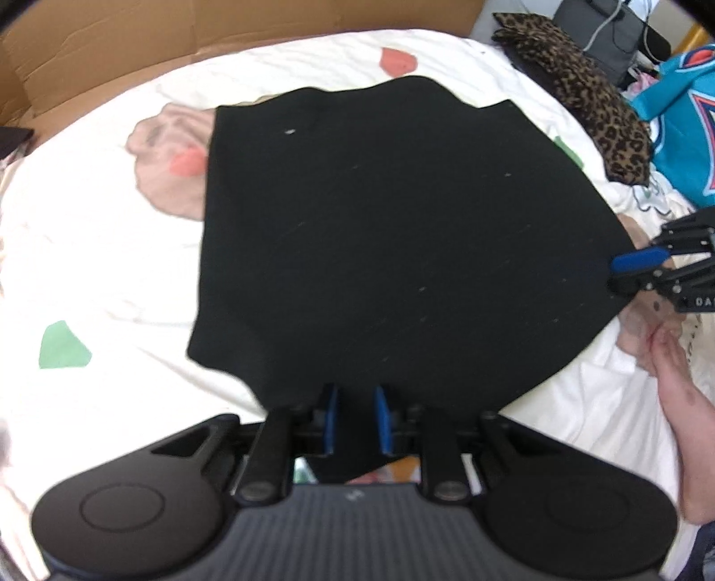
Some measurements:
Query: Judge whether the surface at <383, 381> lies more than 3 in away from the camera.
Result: Yes.
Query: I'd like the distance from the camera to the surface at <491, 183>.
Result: About 8.2 in.
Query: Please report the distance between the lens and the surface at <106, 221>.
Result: About 7.6 in.
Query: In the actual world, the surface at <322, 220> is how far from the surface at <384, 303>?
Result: About 2.4 in.
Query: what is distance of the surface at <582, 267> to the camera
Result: About 8.1 in.
